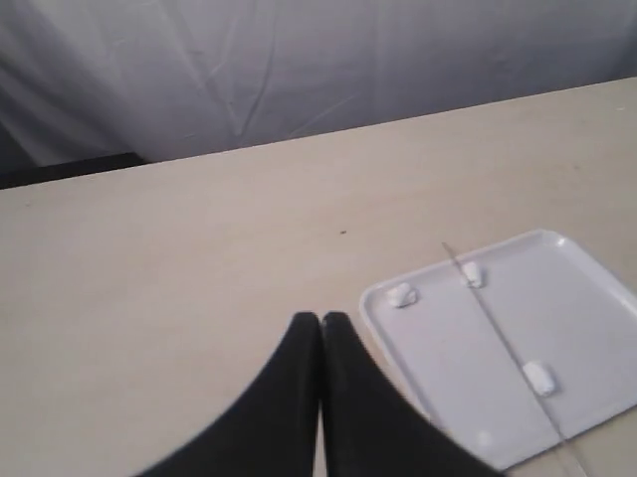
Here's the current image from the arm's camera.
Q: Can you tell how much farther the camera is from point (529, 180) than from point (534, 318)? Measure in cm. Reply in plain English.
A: The depth gap between point (534, 318) and the farther point (529, 180) is 16.0 centimetres.
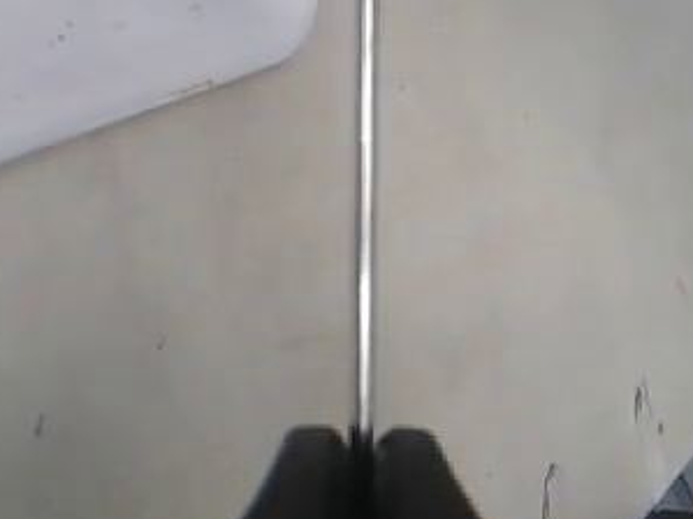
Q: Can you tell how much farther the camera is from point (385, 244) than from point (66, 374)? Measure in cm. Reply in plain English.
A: The depth gap between point (66, 374) and the farther point (385, 244) is 11.1 centimetres.
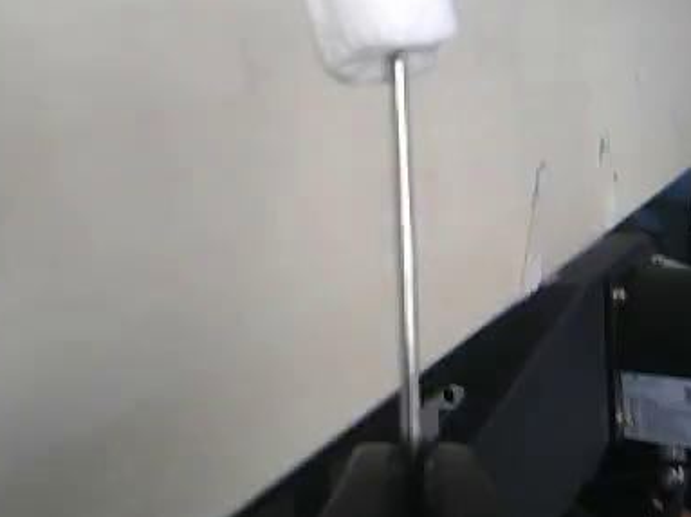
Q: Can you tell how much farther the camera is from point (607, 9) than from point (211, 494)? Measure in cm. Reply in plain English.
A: The depth gap between point (211, 494) and the farther point (607, 9) is 28.3 centimetres.
